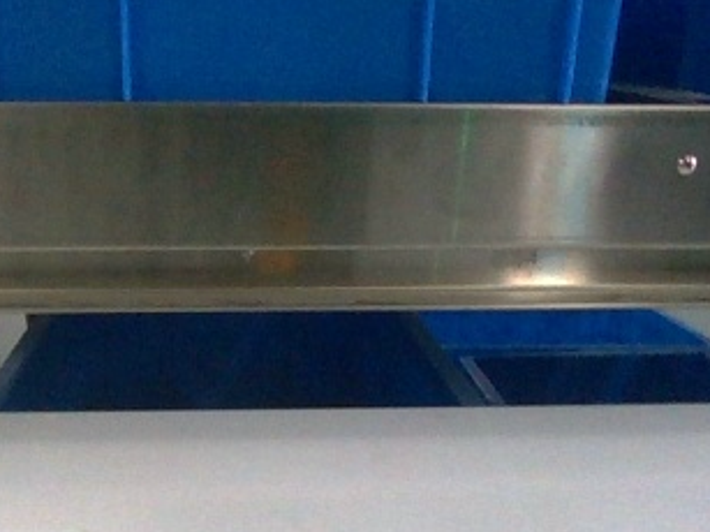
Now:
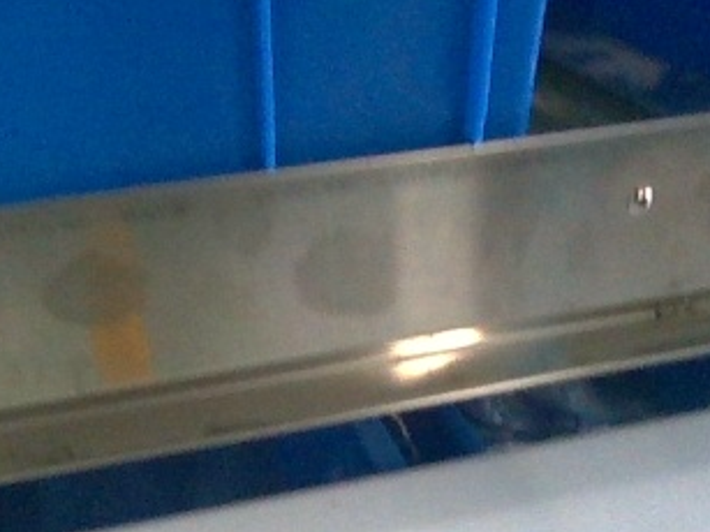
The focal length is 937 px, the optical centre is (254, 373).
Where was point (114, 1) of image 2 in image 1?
out of view
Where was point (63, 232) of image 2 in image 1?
[284, 121]
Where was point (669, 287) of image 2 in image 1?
out of view
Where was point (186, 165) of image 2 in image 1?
[369, 91]
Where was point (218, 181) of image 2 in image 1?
[388, 102]
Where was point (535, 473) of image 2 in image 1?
[605, 416]
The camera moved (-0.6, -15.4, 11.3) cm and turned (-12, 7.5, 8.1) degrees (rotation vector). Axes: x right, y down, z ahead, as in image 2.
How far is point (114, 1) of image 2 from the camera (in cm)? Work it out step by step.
Same point in image 1: out of view, so can't triangulate
Depth by eye: about 24.4 cm
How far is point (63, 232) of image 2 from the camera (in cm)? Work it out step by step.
Same point in image 1: (284, 121)
Lens distortion: small
With the camera's turn undone = (284, 121) rotated by (12, -7.5, -8.1) degrees = (104, -101)
Shift in y = -101 - 232 = -333 px
Pixels from centre = -101 - 373 = -474 px
Depth = (focal length * move down - pixels from centre * move ahead) / shift = (937 * (-15.4) - (-474) * 11.3) / (-333) = (-14429.8 - (-5356.2)) / (-333) = -9073.6 / (-333) = 27.2 cm
